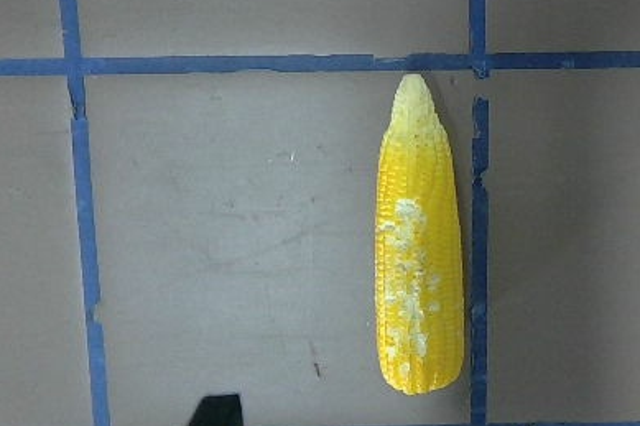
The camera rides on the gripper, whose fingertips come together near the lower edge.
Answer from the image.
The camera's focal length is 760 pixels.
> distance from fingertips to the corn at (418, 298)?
25.1 centimetres
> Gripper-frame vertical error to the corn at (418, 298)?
5.7 centimetres down
